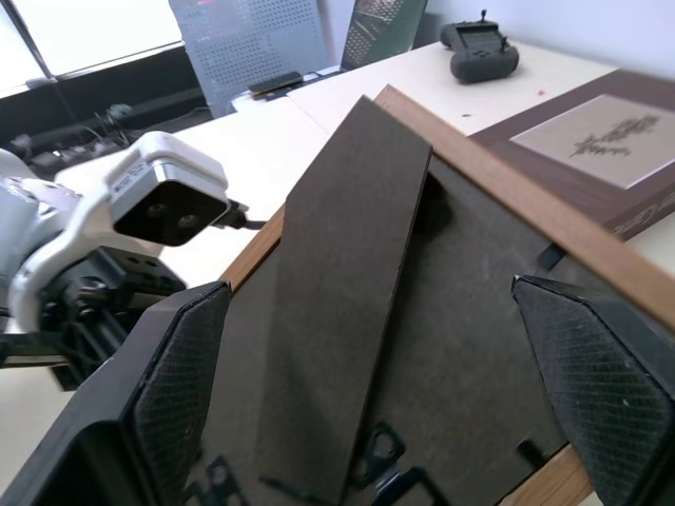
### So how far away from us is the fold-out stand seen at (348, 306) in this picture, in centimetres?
12.6 centimetres

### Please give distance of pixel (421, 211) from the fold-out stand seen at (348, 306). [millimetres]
39 millimetres

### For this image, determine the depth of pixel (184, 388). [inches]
2.8 inches

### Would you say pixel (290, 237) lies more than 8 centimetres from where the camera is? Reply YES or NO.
YES

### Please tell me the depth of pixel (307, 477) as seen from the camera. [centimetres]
12.2 centimetres

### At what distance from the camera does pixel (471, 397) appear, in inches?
4.3 inches

